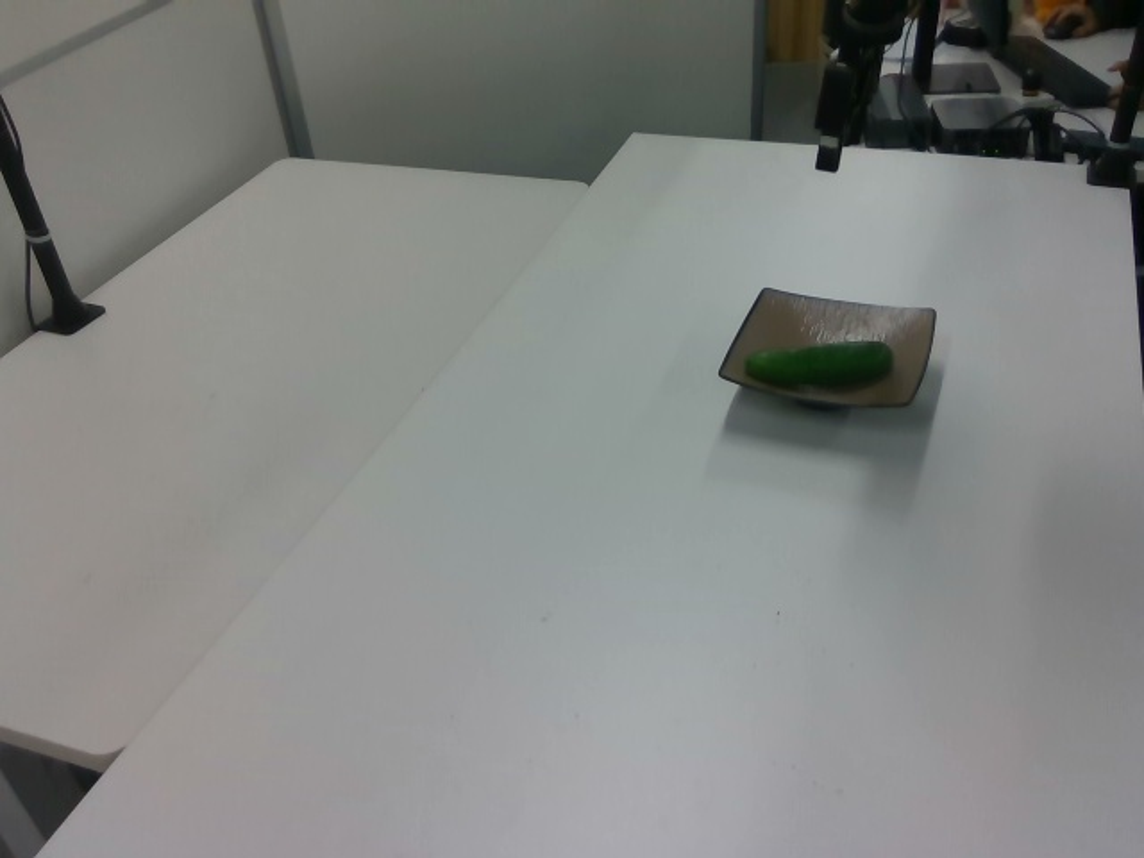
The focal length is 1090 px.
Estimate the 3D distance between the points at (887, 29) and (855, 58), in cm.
3.6
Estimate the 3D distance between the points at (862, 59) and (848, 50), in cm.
2.0
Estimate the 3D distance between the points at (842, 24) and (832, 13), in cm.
1.6
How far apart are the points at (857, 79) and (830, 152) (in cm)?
6.9
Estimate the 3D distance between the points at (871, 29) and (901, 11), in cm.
3.3
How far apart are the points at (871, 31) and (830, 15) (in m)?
0.042
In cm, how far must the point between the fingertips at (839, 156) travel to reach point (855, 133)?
4.5
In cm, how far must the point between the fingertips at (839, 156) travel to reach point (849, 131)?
4.5
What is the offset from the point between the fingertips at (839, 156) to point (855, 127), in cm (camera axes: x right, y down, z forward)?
2.2, -3.5, 2.2
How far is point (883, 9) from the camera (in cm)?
97.6
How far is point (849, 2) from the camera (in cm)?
98.0
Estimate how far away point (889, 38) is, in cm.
99.4
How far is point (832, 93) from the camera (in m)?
0.994
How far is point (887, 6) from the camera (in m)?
0.975
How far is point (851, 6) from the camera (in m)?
0.980
